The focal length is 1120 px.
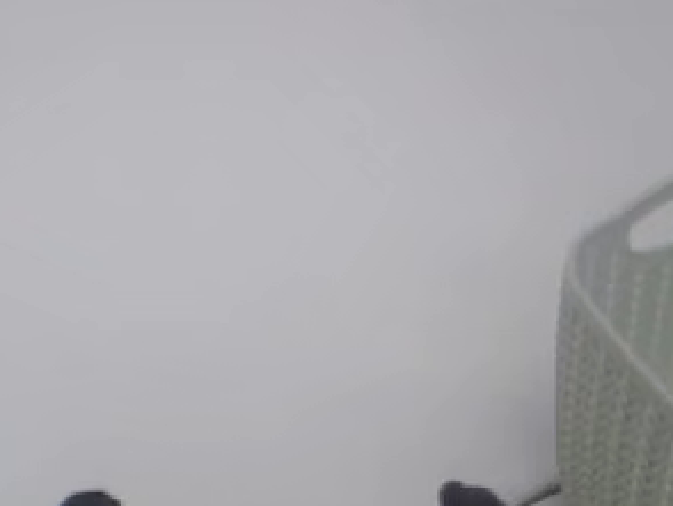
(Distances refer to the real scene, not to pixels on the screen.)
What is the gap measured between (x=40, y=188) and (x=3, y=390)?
13.0 cm

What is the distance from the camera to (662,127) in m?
0.567

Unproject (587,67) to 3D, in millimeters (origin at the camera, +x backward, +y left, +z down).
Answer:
(-617, -133, -99)

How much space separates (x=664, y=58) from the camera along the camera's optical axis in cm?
63.3

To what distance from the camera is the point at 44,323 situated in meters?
0.412

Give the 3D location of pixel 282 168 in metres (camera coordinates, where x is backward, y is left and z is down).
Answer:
(-0.515, 0.025, -0.039)

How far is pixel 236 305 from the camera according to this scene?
430mm

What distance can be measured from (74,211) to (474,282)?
17.1 cm

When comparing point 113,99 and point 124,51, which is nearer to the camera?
point 113,99

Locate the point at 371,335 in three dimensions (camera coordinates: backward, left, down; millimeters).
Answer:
(-422, -13, 31)

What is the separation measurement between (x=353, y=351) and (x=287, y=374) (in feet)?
0.092

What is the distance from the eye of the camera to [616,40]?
64.9cm

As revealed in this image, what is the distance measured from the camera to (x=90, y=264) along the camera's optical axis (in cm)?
44.4

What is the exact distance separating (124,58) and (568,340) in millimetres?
361

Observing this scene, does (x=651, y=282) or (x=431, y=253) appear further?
(x=431, y=253)

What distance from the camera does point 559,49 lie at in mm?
634

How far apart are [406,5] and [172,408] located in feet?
1.197

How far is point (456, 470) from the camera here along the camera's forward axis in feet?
1.211

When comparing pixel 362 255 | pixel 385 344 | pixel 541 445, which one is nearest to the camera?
pixel 541 445

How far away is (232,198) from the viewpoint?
491 mm

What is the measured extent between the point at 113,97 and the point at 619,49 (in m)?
0.280

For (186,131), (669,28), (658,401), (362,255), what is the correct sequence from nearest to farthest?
(658,401), (362,255), (186,131), (669,28)

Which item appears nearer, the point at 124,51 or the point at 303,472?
the point at 303,472
